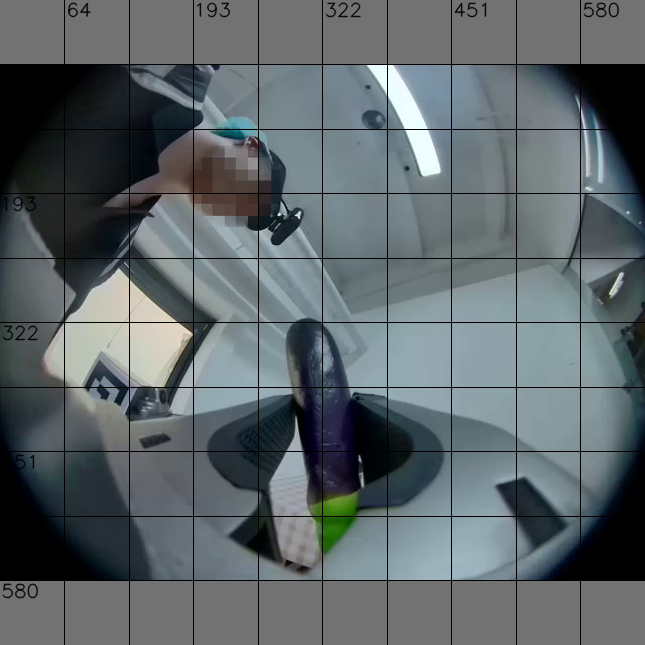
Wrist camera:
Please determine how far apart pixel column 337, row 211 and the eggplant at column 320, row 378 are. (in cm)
210.0 cm
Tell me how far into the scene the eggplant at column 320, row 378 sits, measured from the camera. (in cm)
9.9 cm
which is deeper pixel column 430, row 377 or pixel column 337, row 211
pixel column 337, row 211
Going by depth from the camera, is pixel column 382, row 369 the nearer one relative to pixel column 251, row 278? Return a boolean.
false
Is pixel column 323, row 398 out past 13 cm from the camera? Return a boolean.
false
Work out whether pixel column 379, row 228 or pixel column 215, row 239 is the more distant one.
pixel column 379, row 228
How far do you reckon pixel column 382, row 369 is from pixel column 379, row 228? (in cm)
172.4 cm
